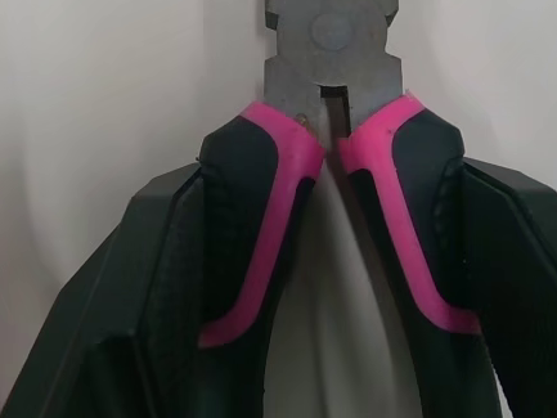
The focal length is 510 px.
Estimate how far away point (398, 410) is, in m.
0.09
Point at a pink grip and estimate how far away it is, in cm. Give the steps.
Position in the image: (367, 151)
Edges: (377, 112), (430, 320)
Size in pixels = √((430 - 377)² + (320 - 112)²) = 215 px
Real size ≈ 3.8 cm
Distance from the camera = focal length × real size / size in pixels = 510 × 3.8 / 215 = 9.0 cm
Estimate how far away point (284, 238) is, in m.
0.09
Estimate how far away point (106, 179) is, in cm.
10.0
